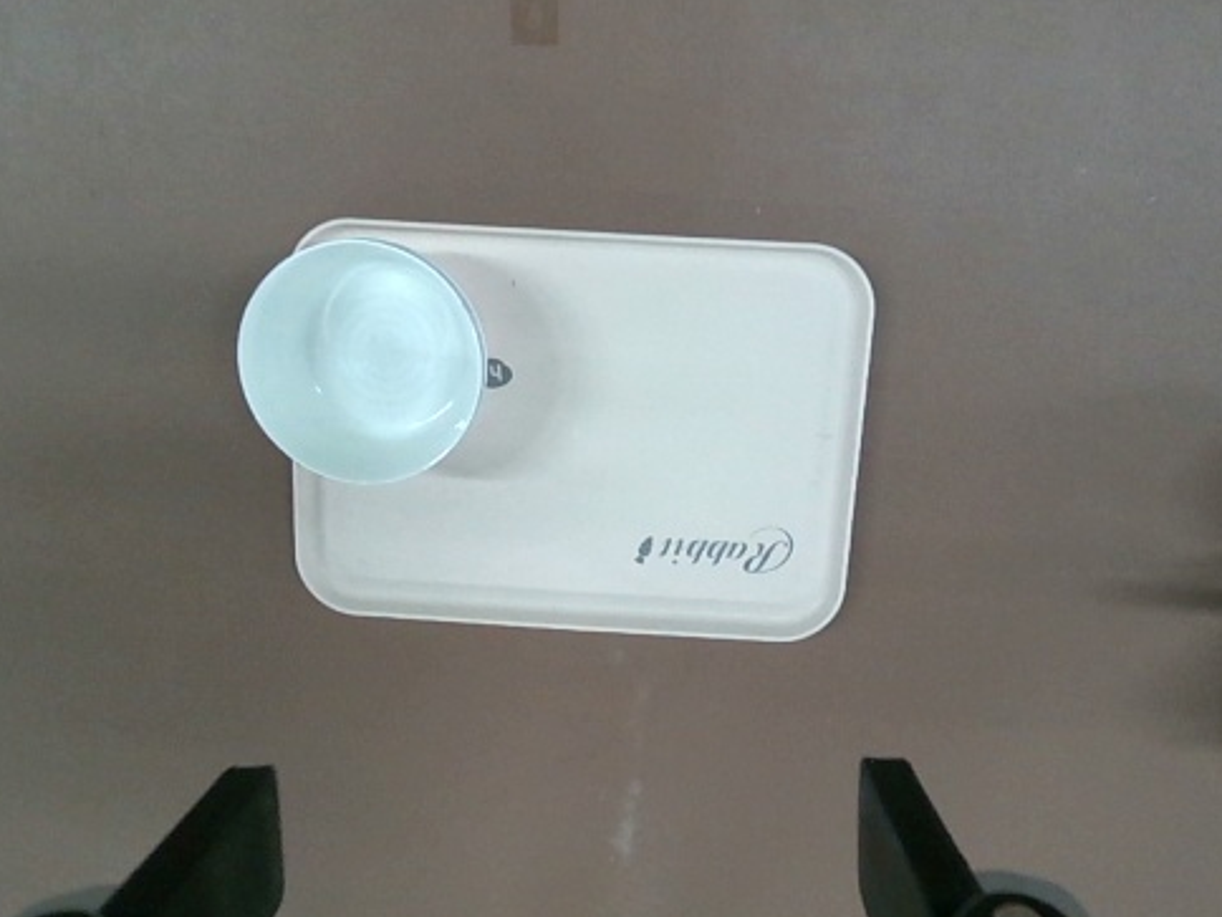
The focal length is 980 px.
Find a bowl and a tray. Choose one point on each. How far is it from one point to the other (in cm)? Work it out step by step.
Bowl: at (367, 357), depth: about 51.1 cm
Tray: at (655, 448), depth: about 53.4 cm
Offset in the image plane: about 15.8 cm
Depth offset = 53.4 - 51.1 = 2.3 cm
Total distance = sqrt(offset in the image plane^2 + depth offset^2) = sqrt(15.8^2 + 2.3^2) = 16.0 cm
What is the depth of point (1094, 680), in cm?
55.9
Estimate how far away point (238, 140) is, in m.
0.505
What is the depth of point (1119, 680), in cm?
55.8
